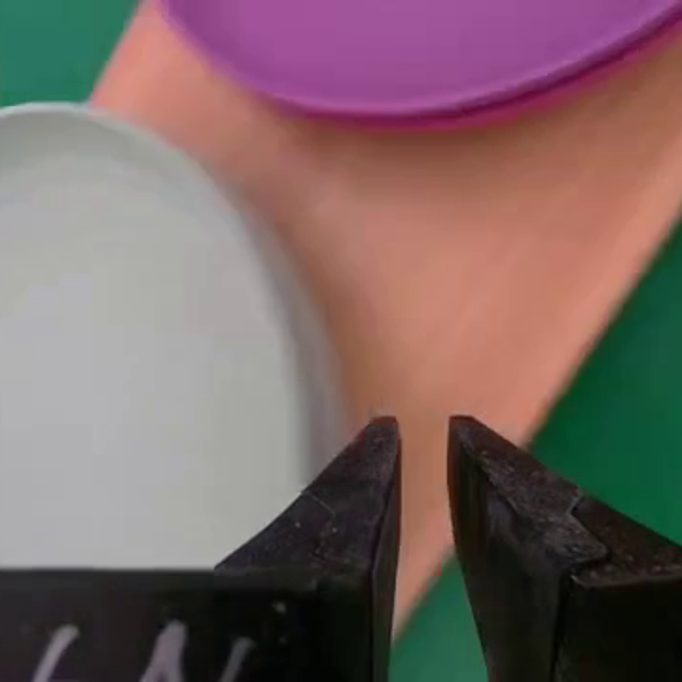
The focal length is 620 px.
- What direction, left or right, puts the gripper in line with the pale plate at [59, 408]?
= left
- Move the end effector until it points at the purple plate at [351, 57] — how far in each direction, sideways and vertical, in cm? No need to be exact.
= left 2 / up 7
- How far away along the pointing direction is the purple plate at [351, 57] from the gripper fingertips, in cm? No need to be exact. Leave out the unit.
= 9
- Work out how far the pale plate at [59, 408] is from the camera's viewpoint. Report lengths in cm. No need to be exact. Leave out the unit.
= 16
